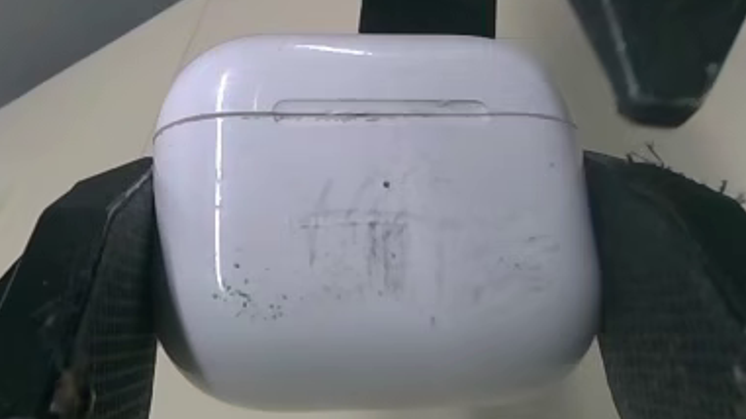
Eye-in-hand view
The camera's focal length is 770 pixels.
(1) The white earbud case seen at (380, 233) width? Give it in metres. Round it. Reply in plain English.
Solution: Around 0.05m, I'd say.
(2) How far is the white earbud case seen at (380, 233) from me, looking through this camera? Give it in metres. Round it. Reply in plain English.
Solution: About 0.08m from the camera.
